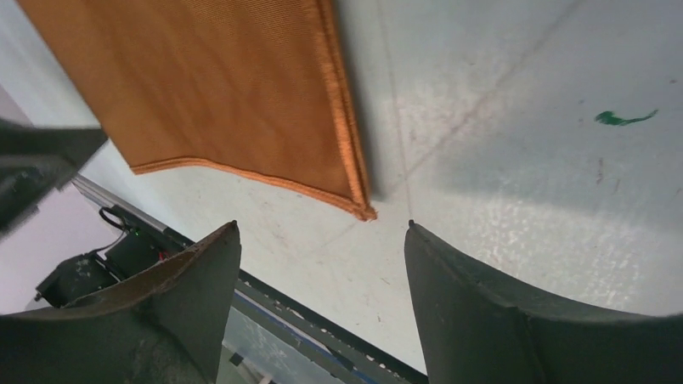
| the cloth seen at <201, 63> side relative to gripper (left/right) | left |
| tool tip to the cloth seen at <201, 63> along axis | 9.4 cm |
